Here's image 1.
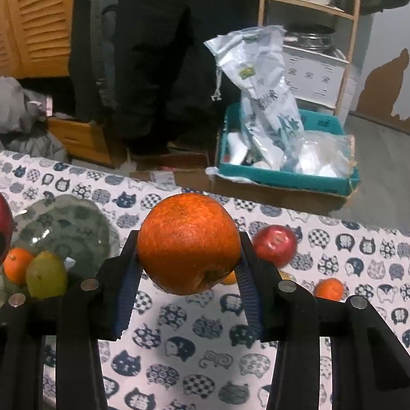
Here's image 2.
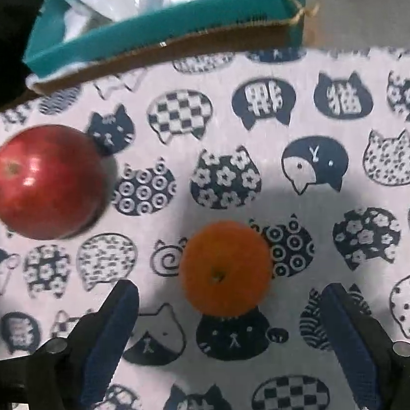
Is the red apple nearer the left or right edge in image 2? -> Left
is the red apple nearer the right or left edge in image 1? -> Right
